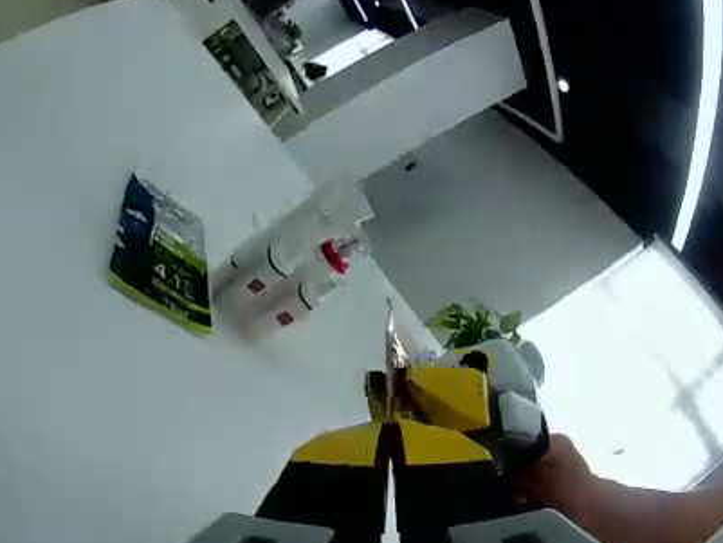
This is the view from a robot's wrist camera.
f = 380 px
Under 5m from the camera, point 402,38? True or false?
True.

Point 473,128 or point 341,138: which one is nearer the camera?
Point 341,138.

what is distance between point 341,138 and point 702,139
Measure in meters.
2.47m.

Q: distance between point 119,213 and point 283,311 in meters?
0.19m.

